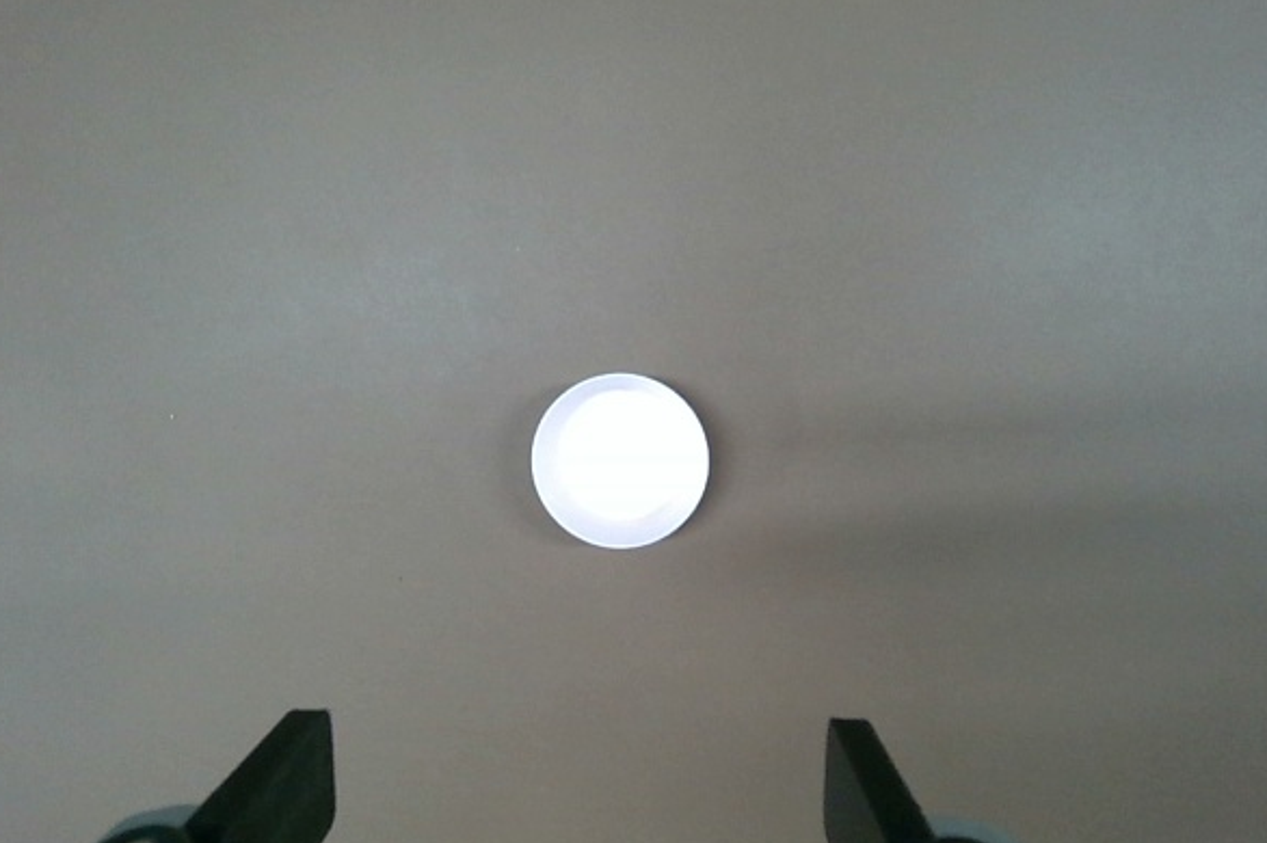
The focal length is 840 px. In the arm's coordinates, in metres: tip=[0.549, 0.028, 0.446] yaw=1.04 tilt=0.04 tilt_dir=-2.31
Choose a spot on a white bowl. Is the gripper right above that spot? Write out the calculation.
White bowl: at (621, 461)
Spot straight below the gripper: (645, 487)
Offset right in the picture ≈ -0.017 m
Offset up in the picture ≈ 0.019 m
Picture right, in the arm's axes = (cos(yaw), sin(yaw)) = (cos(1.04), sin(1.04)) = (0.506, 0.862)
Picture up, in the arm's axes = (-sin(yaw), cos(yaw)) = (-0.862, 0.506)
Move = offset right × picture right + offset up × picture up = -0.017 × (0.506, 0.862) + 0.019 × (-0.862, 0.506) = (-0.025, -0.005) m
New position = tip + move = (0.549, 0.028) + (-0.025, -0.005) = (0.524, 0.023) m
Length of the move = √((-0.025)² + (-0.005)²) = 0.025 m
Lined up (within 0.02 m)? 0.025 ≥ 0.02, so no
